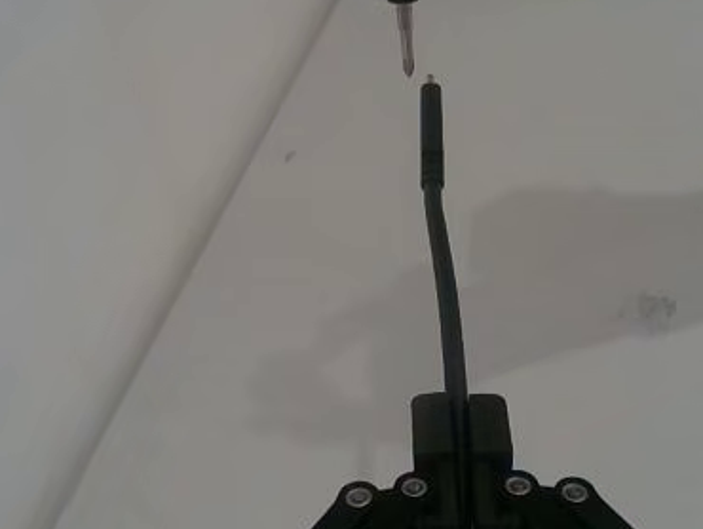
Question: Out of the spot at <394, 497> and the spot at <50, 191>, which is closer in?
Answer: The spot at <394, 497> sits closer.

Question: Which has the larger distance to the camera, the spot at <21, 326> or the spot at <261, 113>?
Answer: The spot at <261, 113> is the more distant one.

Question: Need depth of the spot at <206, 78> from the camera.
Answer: About 57.3cm from the camera.

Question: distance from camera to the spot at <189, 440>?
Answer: It's about 42.7cm away.

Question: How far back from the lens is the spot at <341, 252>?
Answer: Roughly 48.1cm.

